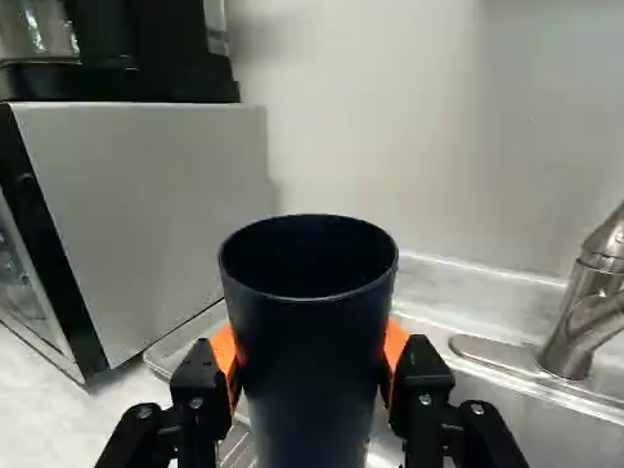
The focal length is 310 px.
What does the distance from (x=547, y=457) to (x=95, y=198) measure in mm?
611

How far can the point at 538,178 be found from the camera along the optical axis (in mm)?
430

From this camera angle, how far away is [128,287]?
36.2cm

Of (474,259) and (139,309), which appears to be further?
(474,259)

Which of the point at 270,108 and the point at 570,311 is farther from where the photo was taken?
the point at 270,108

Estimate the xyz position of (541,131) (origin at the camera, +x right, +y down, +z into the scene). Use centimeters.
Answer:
(29.7, -13.1, 41.6)

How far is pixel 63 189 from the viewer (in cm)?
29.1

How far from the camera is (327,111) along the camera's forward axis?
1.806 feet

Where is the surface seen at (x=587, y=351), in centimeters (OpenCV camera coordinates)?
(31.4, 13.4, 33.7)

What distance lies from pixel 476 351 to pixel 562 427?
0.401ft

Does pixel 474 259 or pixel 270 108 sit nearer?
pixel 474 259

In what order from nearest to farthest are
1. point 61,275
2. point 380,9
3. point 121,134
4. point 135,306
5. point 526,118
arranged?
1. point 61,275
2. point 121,134
3. point 135,306
4. point 526,118
5. point 380,9

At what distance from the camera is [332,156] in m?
0.568

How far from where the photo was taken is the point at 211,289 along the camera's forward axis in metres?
0.490

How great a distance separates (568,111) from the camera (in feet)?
1.306

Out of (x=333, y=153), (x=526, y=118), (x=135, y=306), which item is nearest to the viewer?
(x=135, y=306)

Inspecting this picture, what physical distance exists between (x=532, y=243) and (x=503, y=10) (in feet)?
0.997

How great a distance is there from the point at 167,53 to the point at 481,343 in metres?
0.573

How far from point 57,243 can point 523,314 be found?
601mm

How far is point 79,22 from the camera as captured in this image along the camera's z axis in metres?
0.380

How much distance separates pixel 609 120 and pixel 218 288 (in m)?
0.573

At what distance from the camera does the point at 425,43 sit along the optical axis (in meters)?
0.455

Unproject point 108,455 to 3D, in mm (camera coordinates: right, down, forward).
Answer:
(-69, 75, 94)
